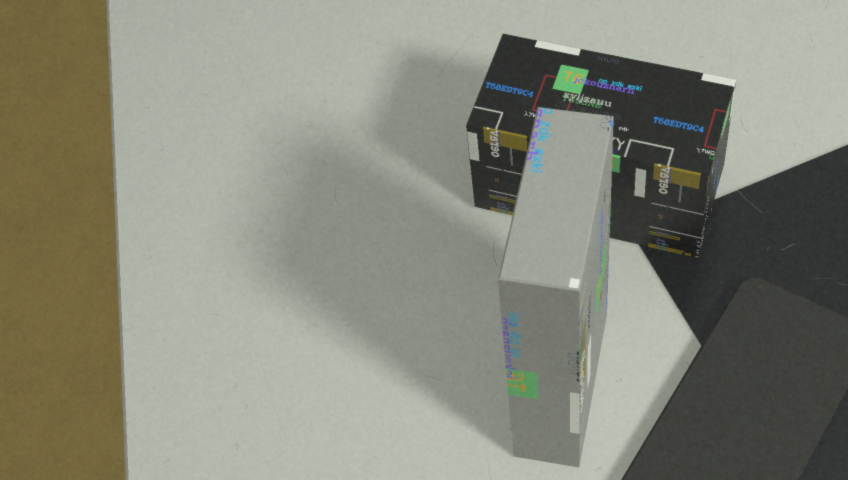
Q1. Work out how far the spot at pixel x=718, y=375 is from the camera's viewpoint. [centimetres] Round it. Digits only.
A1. 72

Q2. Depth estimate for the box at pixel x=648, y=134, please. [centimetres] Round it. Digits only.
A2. 72

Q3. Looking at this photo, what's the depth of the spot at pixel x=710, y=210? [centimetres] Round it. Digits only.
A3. 77

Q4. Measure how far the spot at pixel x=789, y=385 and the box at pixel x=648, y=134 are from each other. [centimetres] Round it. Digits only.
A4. 14

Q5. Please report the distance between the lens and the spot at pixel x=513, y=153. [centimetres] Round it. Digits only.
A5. 74

